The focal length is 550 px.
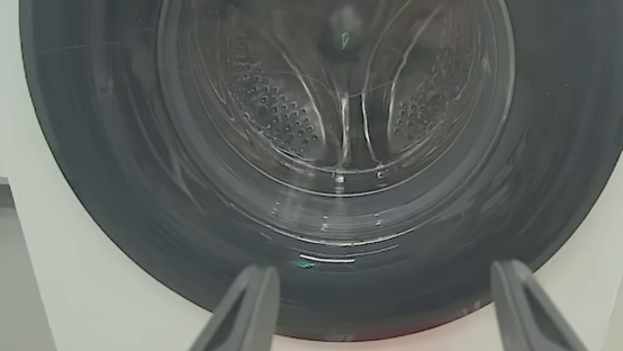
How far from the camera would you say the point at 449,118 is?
1.657ft

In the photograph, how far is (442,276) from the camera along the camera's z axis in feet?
1.634

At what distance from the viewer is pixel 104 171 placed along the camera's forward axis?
19.68 inches

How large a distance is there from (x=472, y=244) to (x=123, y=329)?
1.214 ft

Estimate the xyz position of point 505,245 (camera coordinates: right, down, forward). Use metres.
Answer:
(0.177, 0.064, 0.476)

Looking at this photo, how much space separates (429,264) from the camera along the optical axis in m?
0.500

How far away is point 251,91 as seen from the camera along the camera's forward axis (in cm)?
53.7

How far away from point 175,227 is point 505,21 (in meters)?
0.337

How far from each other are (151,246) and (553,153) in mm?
368

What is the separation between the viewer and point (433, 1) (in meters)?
0.467

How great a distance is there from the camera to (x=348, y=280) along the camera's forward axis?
513 mm

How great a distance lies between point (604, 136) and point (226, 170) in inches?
13.08

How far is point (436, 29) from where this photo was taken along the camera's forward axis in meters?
0.478

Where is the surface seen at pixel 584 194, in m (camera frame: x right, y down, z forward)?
(0.225, 0.015, 0.428)

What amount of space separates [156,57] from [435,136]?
25.7 centimetres

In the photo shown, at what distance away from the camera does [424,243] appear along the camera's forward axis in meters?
0.502

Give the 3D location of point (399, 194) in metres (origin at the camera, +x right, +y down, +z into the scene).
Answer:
(0.089, 0.019, 0.537)

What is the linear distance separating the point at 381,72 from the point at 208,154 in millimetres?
177
